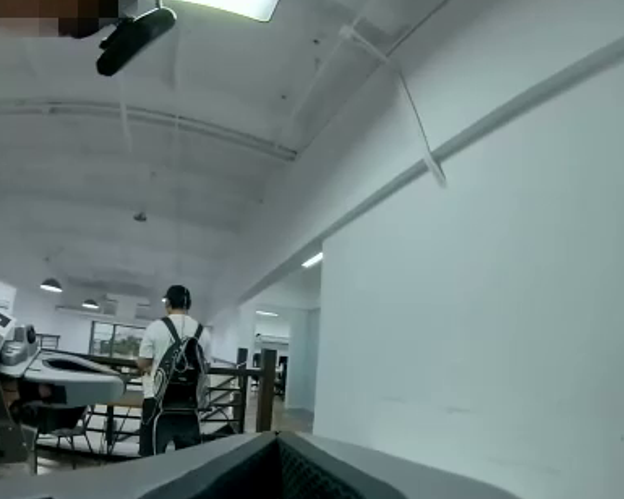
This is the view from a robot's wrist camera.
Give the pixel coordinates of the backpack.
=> (175, 355)
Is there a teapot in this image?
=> nope
